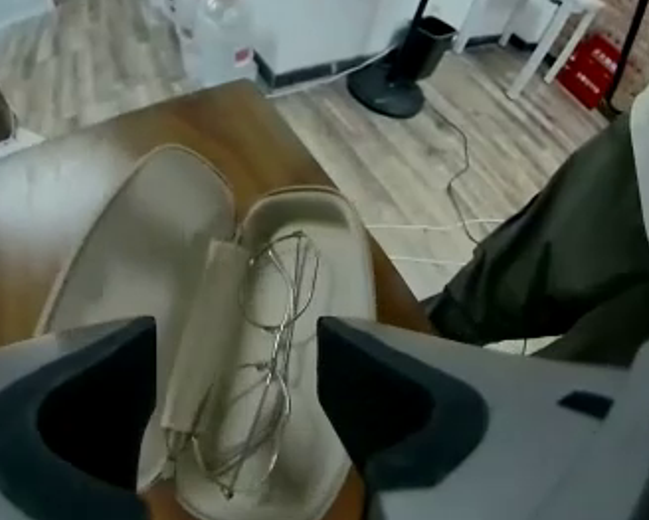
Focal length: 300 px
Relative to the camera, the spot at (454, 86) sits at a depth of 65 inches.
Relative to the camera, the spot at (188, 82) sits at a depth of 47 inches.
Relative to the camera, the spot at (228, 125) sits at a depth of 9 inches.
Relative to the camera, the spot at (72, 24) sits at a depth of 46 inches.
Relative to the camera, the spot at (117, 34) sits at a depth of 48 inches.
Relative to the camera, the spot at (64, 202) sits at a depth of 6 inches.
